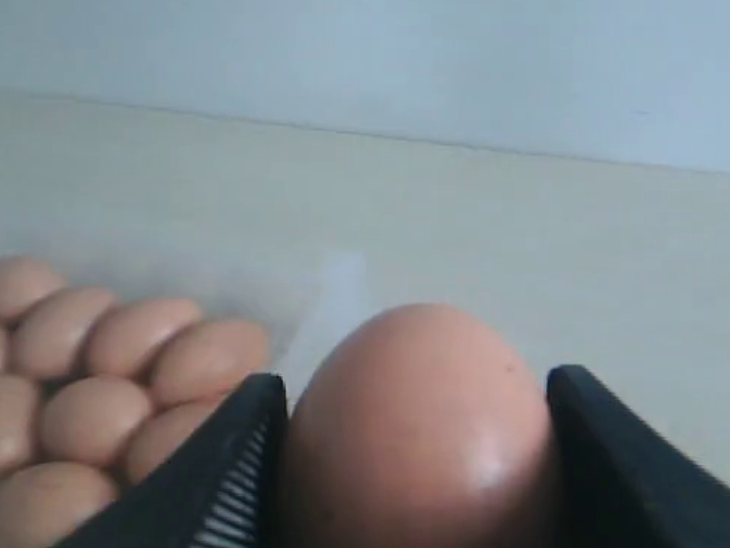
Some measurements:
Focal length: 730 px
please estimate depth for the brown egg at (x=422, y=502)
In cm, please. 8.9 cm
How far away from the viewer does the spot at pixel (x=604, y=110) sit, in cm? 47.4 cm
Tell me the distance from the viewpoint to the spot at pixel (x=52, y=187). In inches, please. 21.5 in
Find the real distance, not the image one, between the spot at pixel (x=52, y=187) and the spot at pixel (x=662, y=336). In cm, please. 42.8 cm
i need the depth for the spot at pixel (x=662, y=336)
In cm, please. 38.9 cm
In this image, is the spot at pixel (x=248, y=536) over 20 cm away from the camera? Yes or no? no
